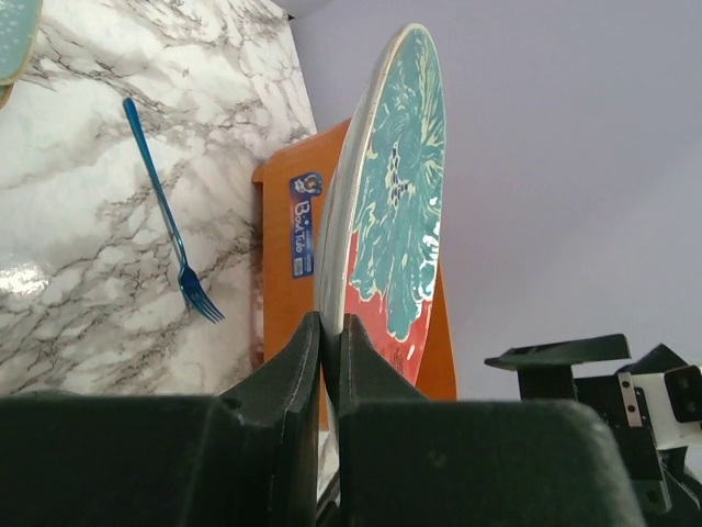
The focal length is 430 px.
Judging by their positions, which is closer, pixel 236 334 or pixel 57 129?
pixel 57 129

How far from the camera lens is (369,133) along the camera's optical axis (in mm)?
135

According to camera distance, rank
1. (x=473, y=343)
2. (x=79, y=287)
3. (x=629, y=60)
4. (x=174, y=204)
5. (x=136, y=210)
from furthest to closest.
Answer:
1. (x=473, y=343)
2. (x=629, y=60)
3. (x=174, y=204)
4. (x=136, y=210)
5. (x=79, y=287)

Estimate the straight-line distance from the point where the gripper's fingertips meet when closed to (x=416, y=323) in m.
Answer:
0.148

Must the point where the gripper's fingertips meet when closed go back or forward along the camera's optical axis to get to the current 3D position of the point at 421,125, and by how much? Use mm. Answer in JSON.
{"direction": "forward", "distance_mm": 86}

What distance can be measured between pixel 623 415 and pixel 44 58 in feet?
1.780

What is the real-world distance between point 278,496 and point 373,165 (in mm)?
149

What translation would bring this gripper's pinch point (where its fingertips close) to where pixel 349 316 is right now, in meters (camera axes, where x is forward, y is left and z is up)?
(-0.012, -0.005, 0.003)

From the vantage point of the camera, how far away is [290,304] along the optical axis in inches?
17.75

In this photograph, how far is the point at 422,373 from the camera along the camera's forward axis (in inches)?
24.94

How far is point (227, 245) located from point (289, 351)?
15.17 inches

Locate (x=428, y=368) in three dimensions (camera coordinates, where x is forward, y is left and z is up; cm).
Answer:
(63.1, -10.9, -14.6)

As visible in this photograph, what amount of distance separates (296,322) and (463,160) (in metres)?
0.449

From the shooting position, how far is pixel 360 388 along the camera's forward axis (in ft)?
0.271

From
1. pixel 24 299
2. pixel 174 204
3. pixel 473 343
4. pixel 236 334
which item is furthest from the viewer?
pixel 473 343

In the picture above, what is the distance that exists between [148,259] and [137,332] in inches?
2.50

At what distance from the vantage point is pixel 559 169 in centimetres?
68.5

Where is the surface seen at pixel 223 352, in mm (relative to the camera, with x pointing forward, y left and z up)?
(431, 131, -84)

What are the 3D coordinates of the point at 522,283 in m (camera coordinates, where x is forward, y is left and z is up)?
(0.734, -0.289, -0.026)

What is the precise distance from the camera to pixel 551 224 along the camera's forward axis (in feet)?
2.308

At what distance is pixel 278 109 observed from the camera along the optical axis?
64.1cm

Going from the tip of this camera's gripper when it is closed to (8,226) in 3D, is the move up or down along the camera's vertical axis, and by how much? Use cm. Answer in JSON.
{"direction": "up", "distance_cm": 4.5}

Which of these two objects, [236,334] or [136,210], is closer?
[136,210]

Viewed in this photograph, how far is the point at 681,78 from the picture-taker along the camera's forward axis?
611mm

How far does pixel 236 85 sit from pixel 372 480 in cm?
59.5

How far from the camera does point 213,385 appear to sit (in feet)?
1.342

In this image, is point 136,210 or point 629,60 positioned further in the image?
point 629,60
